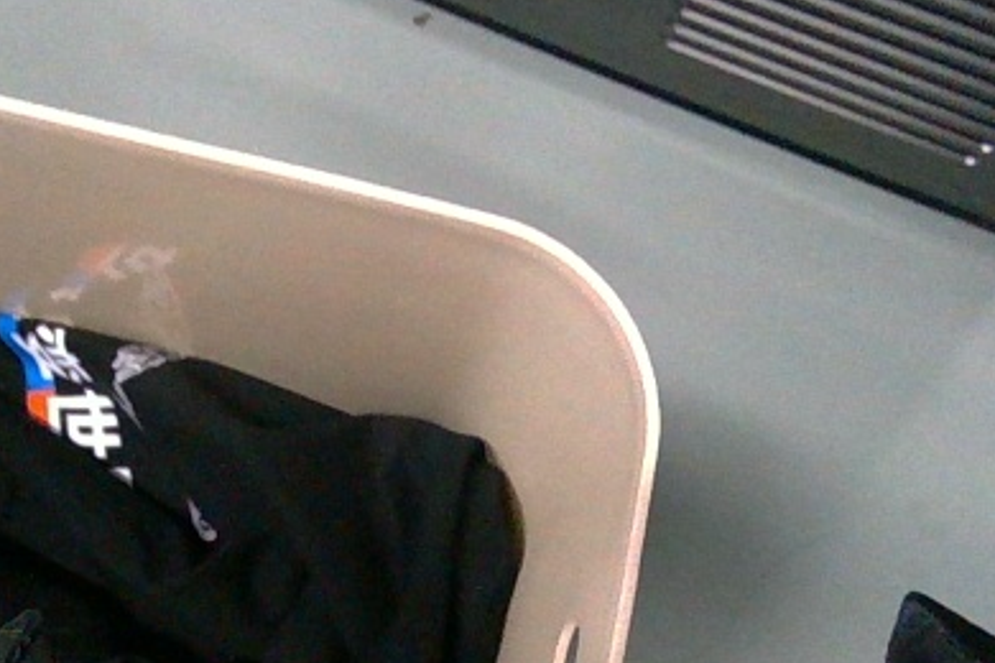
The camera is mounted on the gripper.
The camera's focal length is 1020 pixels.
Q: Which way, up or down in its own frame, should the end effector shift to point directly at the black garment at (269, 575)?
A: down
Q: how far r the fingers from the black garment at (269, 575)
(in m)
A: ~0.274 metres
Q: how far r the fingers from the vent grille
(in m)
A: ~0.397 metres
